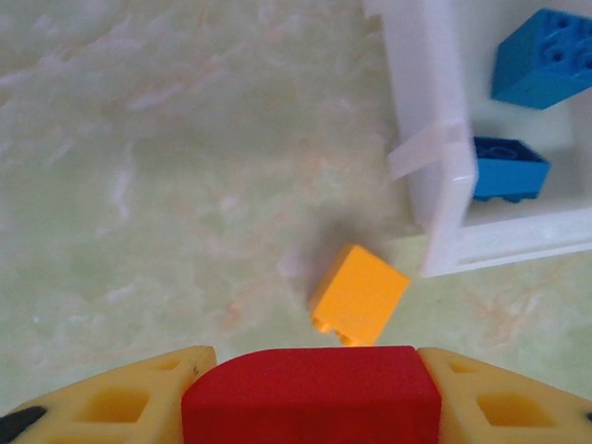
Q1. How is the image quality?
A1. The photo is a bit soft and grainy, but the main objects are easy to make out.

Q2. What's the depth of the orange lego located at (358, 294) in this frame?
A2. 185 millimeters

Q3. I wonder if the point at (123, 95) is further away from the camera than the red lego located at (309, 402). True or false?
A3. true

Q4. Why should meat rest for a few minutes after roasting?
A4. Resting helps the meat keep more of its juices when it is cut.

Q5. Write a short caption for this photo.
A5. A gripper holds a red block near an orange brick and a white box of blue bricks.

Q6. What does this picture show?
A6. It shows yellow gripper fingers around a red block above a pale green marbled surface, with an orange toy brick lying on it and a white box containing blue toy bricks at the upper right.

